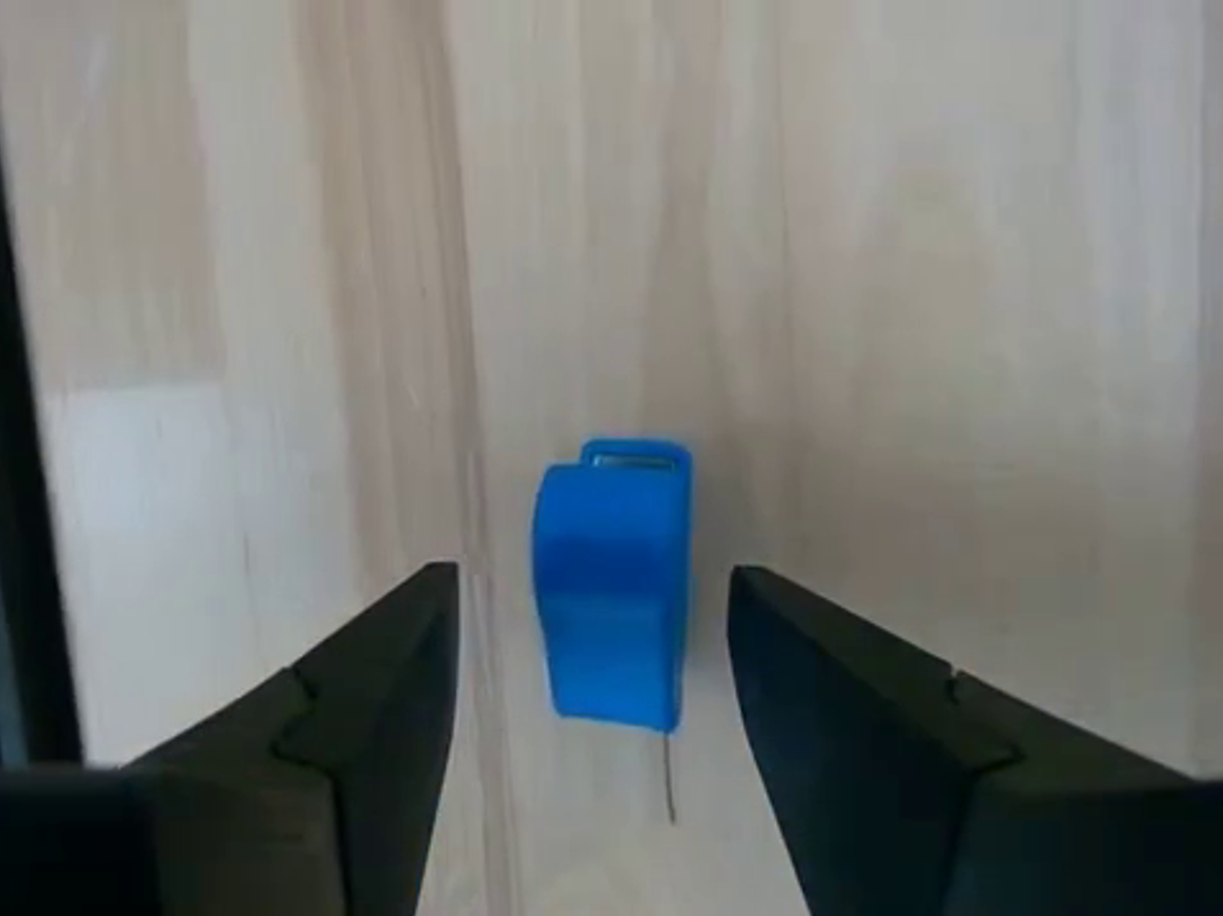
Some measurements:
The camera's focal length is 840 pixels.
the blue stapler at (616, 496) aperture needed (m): 0.020
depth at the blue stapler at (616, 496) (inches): 4.2
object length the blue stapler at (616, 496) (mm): 39
